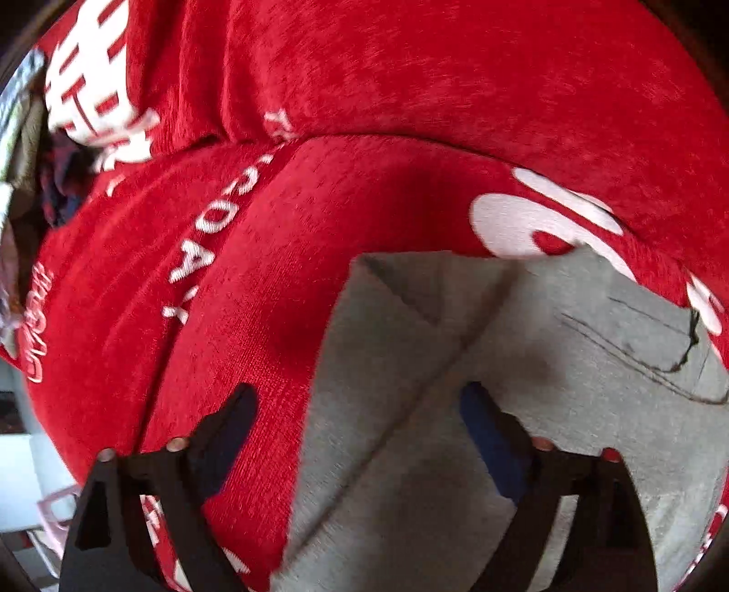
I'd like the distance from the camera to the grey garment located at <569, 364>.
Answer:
4.2 in.
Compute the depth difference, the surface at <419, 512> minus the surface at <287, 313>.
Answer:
-2.2 in.
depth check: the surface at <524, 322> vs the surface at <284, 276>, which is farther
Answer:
The surface at <284, 276>.
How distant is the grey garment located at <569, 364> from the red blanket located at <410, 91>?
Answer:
6.4 in.
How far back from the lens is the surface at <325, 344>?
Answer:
4.7 in.
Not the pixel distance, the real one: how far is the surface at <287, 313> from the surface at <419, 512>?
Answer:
4.7 in.
